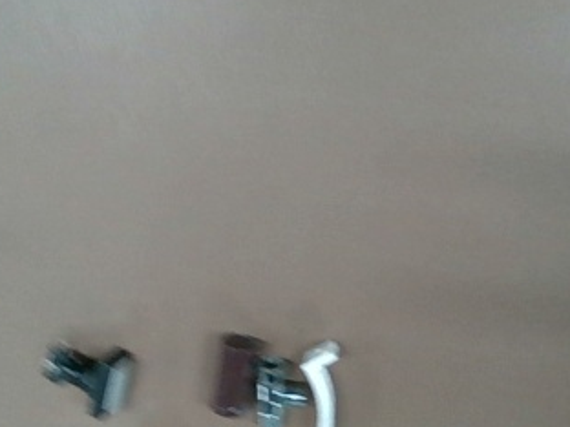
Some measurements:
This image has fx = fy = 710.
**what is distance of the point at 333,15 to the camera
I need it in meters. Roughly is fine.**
It's roughly 0.51 m from the lens.

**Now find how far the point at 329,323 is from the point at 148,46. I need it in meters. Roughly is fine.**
0.25 m or so.

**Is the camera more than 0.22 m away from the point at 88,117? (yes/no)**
yes

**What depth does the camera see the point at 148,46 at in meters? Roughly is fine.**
I'd estimate 0.52 m.

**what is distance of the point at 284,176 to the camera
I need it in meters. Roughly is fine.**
Estimated at 0.53 m.

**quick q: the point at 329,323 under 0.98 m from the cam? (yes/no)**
yes

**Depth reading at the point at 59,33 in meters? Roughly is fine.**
Somewhere near 0.52 m.

